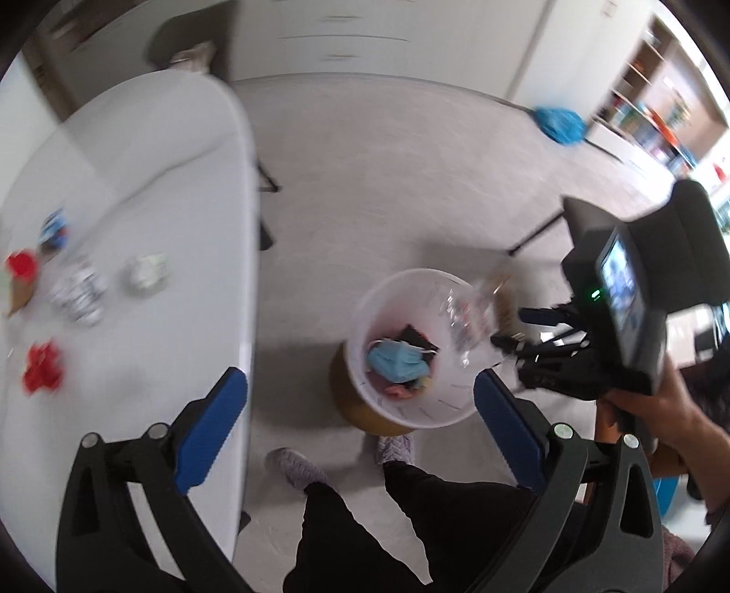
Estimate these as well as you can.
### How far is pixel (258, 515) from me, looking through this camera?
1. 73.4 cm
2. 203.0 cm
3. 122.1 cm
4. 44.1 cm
1. 73.4 cm

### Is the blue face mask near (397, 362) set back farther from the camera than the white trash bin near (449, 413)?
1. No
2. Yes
2. Yes

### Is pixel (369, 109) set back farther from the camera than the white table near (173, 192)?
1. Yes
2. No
1. Yes

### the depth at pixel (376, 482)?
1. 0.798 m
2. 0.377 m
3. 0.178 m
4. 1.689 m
1. 0.798 m

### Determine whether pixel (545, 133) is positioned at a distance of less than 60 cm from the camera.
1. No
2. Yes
1. No

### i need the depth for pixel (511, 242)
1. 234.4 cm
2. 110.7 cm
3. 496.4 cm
2. 110.7 cm

